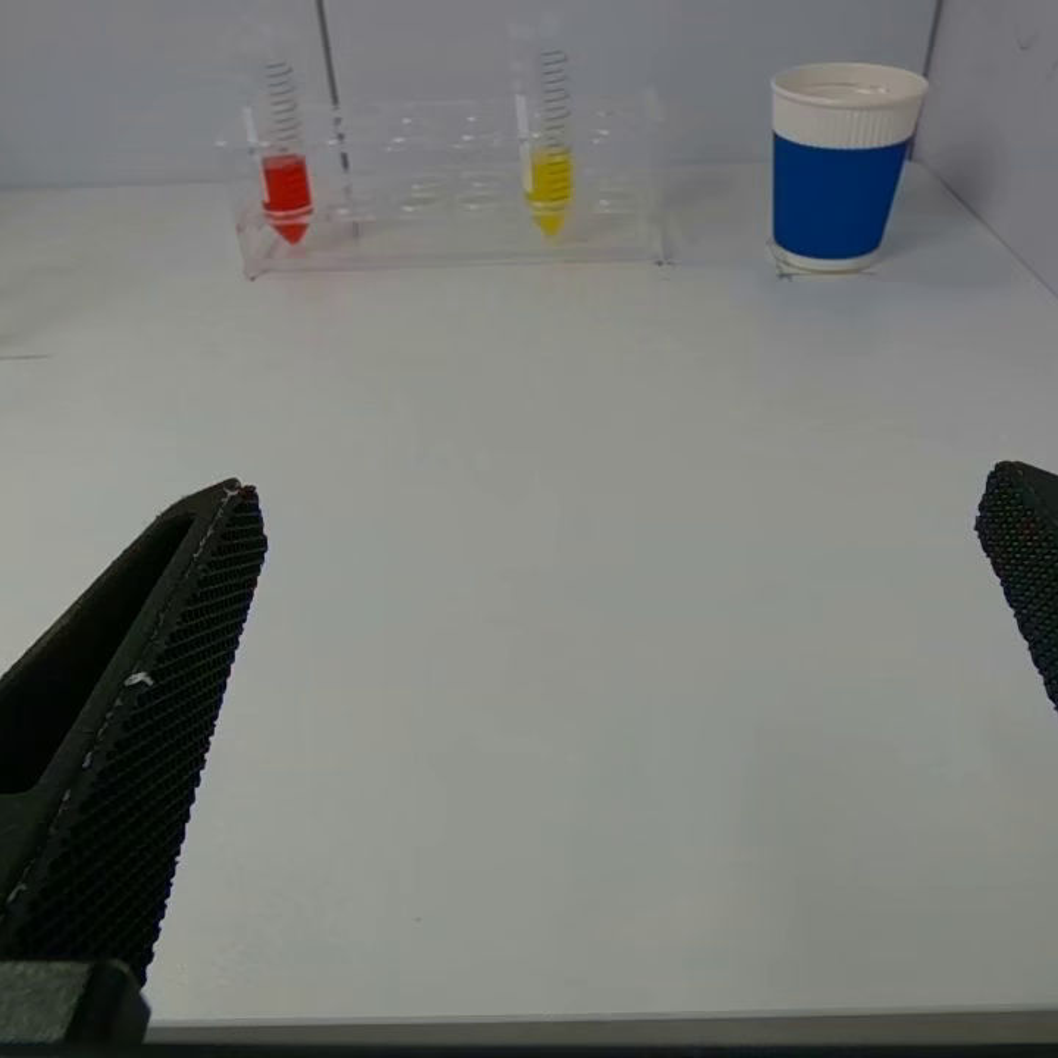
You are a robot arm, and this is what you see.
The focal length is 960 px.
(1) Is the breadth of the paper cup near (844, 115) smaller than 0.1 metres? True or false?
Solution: true
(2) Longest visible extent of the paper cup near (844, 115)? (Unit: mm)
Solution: 109 millimetres
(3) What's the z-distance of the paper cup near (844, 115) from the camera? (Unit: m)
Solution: 0.457 metres
